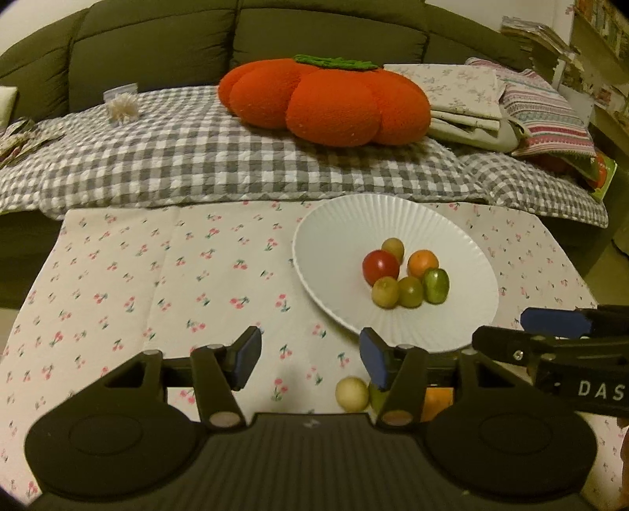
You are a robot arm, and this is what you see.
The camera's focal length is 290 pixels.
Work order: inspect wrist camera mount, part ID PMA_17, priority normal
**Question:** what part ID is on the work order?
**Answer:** PMA_17

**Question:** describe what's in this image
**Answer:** A black gripper reaches over a table with a floral cloth and a white plate of small red, orange and green produce, with a green sofa, a checked cover and a pumpkin-shaped cushion behind.

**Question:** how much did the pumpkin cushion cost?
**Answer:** Can't tell its price from the photo.

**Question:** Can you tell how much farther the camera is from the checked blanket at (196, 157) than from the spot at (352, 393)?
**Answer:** 15.8 cm

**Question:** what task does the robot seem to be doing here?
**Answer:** moving small fruits or tomatoes onto a plate

